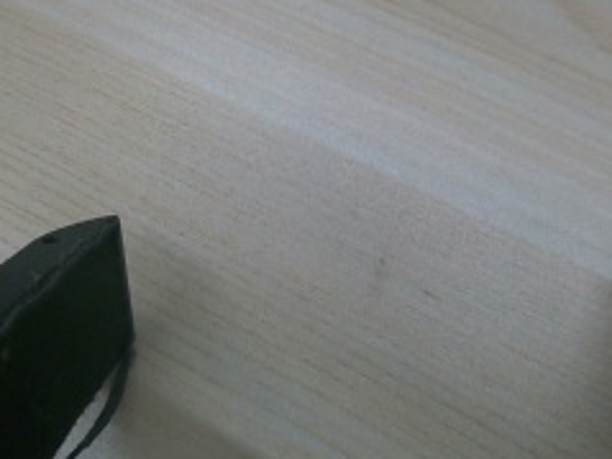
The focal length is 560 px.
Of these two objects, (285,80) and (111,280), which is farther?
(285,80)

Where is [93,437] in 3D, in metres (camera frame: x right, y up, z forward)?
(-0.034, -0.034, 0.095)

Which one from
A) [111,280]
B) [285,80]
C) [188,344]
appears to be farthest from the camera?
[285,80]

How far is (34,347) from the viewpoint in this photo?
2.58 inches

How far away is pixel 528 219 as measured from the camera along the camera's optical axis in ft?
0.347

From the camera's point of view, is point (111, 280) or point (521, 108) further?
point (521, 108)

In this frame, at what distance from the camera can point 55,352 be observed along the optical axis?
70 millimetres

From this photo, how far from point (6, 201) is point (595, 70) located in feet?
0.421

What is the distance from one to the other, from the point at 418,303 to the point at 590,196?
0.042 m

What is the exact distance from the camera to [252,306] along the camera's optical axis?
0.338ft

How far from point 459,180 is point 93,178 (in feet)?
0.243

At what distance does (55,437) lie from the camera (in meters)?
0.070

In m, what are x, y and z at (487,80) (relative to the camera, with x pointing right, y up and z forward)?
(0.041, 0.033, 0.119)

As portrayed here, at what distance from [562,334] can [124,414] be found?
7.7cm

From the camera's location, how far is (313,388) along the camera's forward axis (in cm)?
9.6

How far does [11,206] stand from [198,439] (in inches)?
2.36

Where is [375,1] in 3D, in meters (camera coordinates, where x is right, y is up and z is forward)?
(0.017, 0.055, 0.131)

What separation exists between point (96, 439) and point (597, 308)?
8.9 centimetres

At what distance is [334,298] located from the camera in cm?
10.2

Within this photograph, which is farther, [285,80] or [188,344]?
[285,80]

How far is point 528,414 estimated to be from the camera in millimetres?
92

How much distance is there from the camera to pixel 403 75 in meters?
0.122

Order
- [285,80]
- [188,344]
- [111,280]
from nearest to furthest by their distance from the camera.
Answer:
[111,280]
[188,344]
[285,80]
